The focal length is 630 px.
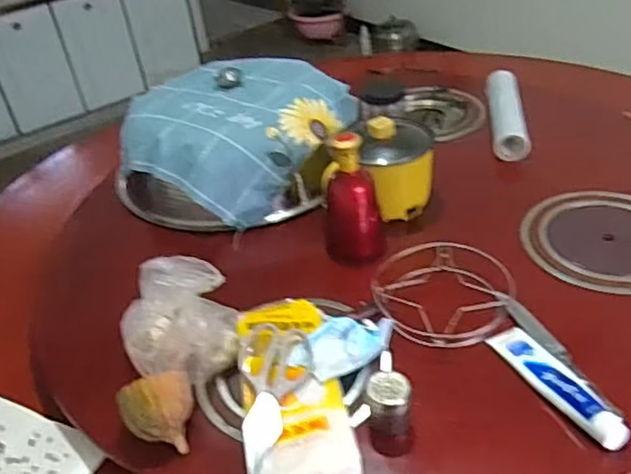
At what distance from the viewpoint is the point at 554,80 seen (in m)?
1.504

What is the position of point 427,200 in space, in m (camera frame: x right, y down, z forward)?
(0.199, -0.064, 1.115)

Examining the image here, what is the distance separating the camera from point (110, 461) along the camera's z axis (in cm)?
80.8

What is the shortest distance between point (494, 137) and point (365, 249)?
38.3 centimetres

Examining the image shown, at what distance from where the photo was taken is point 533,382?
78.1 cm

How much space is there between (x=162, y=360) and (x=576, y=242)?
647mm

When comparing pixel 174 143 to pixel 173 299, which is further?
pixel 174 143

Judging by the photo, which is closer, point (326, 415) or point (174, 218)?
point (326, 415)

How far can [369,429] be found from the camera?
76.2 cm

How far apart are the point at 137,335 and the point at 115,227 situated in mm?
410

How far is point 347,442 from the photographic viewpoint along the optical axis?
0.731 m

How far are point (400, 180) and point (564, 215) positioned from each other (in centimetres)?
27.2

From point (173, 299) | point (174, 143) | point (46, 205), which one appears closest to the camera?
point (173, 299)

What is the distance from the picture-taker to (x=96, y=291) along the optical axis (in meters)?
1.089

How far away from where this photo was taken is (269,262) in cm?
107.6

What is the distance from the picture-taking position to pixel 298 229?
1.142 meters

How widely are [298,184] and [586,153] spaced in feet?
1.859

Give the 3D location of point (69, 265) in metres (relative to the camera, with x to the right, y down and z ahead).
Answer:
(-0.424, 0.048, 1.083)

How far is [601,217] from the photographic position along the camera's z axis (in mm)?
1017

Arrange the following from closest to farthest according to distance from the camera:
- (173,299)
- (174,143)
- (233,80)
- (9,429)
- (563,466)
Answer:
(563,466) → (173,299) → (9,429) → (174,143) → (233,80)

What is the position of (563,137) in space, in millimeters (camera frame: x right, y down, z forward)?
(500, -201, 1269)

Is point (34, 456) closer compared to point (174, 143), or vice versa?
point (34, 456)

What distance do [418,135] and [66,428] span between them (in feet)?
2.314
